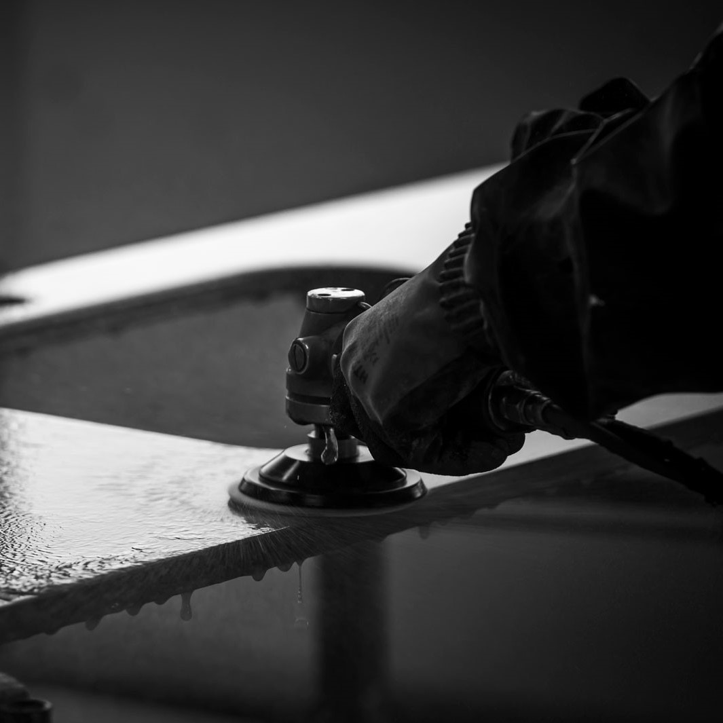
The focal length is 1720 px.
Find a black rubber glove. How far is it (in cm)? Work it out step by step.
Position in the image: (420, 379)
Opposite edges: (404, 284), (437, 473)
Span in pixels = √((437 - 404)² + (473 - 284)²) = 192 px
True span ≈ 10.2 cm
Distance = focal length × true span / span in pixels = 1720 × 10.2 / 192 = 91.4 cm
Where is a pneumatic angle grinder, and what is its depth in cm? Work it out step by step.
Position in the image: (326, 447)
Opposite edges: (320, 288), (329, 512)
Span in pixels = √((329 - 320)² + (512 - 288)²) = 224 px
True span ≈ 13.5 cm
Distance = focal length × true span / span in pixels = 1720 × 13.5 / 224 = 103.7 cm
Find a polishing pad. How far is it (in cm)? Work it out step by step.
Position in the image: (326, 485)
Opposite edges: (231, 485), (423, 485)
Span in pixels = 423 - 231 = 192 px
True span ≈ 11.7 cm
Distance = focal length × true span / span in pixels = 1720 × 11.7 / 192 = 104.8 cm
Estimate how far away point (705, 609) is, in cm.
92.7
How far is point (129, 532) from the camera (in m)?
0.972
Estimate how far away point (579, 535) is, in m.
1.032
